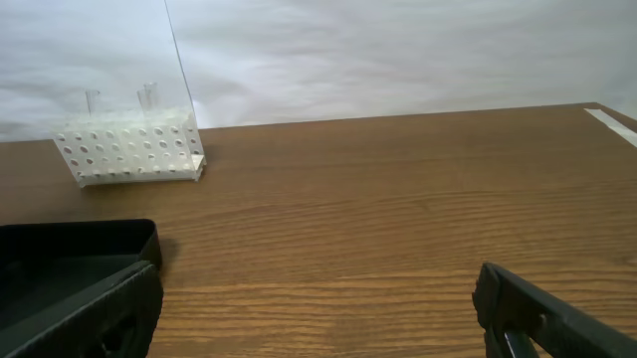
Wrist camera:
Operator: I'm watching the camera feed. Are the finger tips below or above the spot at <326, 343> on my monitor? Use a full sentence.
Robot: In the photo, the finger tips are above the spot at <326, 343>.
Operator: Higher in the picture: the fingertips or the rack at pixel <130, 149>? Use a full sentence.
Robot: The rack at pixel <130, 149> is higher in the picture.
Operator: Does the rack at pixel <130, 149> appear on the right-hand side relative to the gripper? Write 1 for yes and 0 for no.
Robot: 0
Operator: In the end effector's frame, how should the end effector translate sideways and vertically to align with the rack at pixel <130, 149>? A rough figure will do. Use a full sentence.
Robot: Aligning the claw with the rack at pixel <130, 149> in the end effector's frame takes 26 cm to the left and 10 cm down.
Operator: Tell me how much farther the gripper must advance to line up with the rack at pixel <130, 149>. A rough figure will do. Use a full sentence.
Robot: Along the gripper's pointing direction, the rack at pixel <130, 149> lies ahead of the fingertips by 34 cm.
